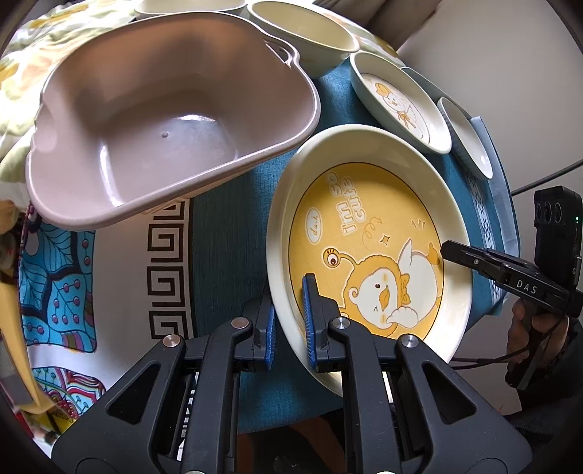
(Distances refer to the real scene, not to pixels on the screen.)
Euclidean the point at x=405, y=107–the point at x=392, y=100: 3 centimetres
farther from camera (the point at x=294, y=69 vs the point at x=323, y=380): The point at x=294, y=69
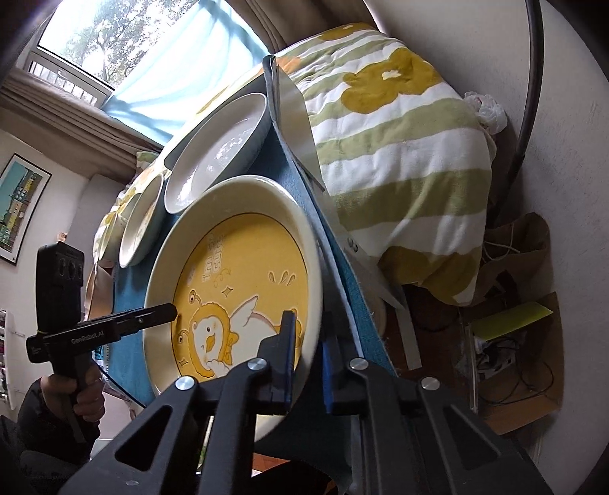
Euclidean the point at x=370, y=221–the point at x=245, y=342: 33 centimetres
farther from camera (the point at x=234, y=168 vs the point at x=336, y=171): The point at x=336, y=171
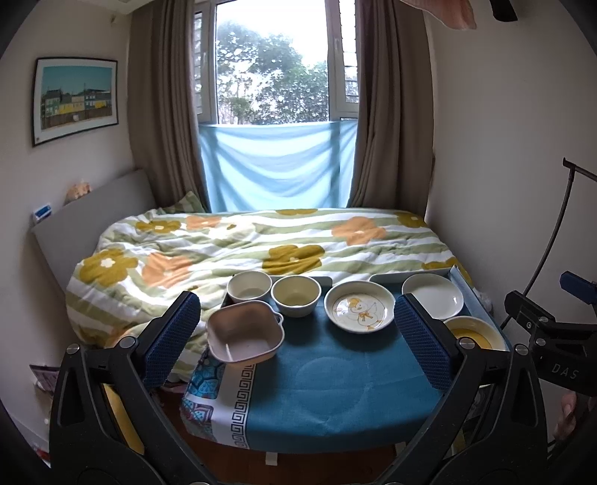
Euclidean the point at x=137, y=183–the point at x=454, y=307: 183 centimetres
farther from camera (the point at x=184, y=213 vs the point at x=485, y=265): The point at x=184, y=213
